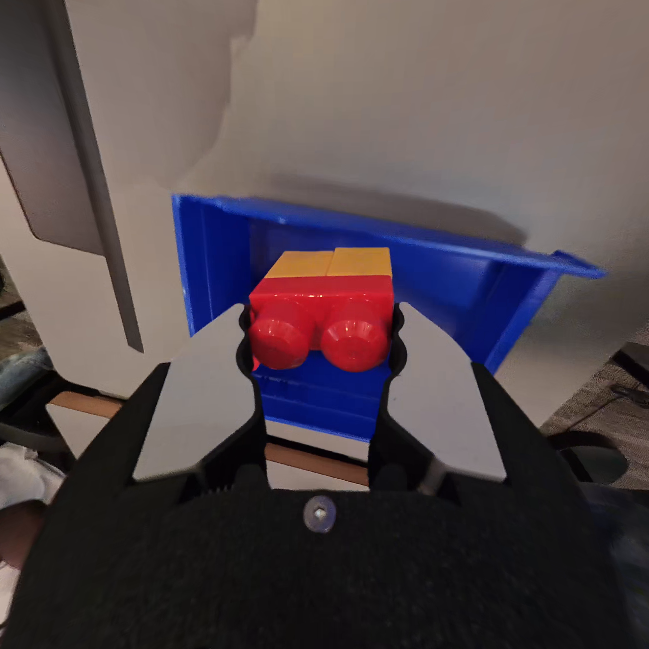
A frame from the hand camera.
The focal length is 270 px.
Of the two, the red block at (321, 316) and the yellow block at (326, 260), which is closest to the camera? The red block
camera to the blue bin at (456, 298) distance pls 0.293 m
Checking: how far is the spot at (376, 249) from my camera right now? 0.156 m
